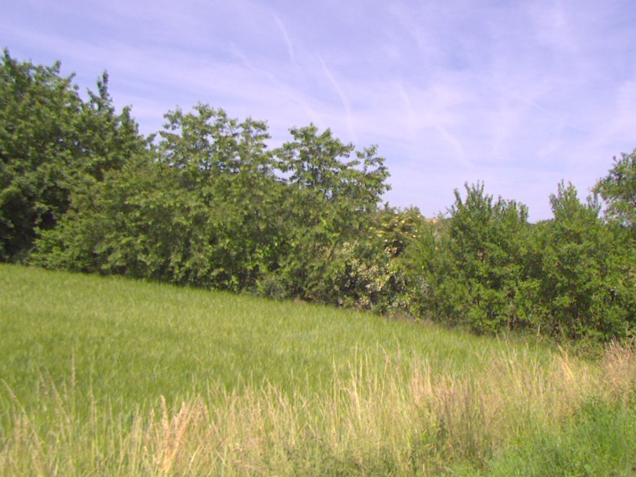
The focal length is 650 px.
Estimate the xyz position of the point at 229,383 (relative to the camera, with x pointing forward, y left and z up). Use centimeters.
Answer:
(977, 132, -211)

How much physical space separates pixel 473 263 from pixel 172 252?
35.1 ft

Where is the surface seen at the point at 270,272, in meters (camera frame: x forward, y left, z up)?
(22.92, 1.64, -1.15)

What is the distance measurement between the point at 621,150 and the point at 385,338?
10125 millimetres

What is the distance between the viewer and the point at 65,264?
1057 inches

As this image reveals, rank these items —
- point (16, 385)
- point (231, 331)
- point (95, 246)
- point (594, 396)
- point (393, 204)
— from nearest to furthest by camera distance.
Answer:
point (16, 385) → point (594, 396) → point (231, 331) → point (95, 246) → point (393, 204)

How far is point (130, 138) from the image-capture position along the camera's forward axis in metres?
31.7

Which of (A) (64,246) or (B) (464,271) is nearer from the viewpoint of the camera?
(B) (464,271)

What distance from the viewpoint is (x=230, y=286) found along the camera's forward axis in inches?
907

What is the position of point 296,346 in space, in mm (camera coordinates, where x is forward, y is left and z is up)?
(14266, 469, -2277)

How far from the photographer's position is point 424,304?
69.9 feet

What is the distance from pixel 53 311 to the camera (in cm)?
1628

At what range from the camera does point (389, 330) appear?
60.0ft

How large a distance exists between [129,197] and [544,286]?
574 inches

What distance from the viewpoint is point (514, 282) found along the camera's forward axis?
62.7 feet

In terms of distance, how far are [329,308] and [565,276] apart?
6.98 metres

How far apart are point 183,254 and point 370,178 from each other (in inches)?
293

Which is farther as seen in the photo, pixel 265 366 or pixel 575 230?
pixel 575 230

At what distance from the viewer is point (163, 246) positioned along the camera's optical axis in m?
23.7

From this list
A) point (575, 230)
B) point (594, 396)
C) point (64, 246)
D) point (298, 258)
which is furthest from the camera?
point (64, 246)

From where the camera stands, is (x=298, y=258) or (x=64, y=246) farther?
(x=64, y=246)

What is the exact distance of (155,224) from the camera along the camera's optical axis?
2391 centimetres

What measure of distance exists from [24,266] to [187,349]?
60.5 ft
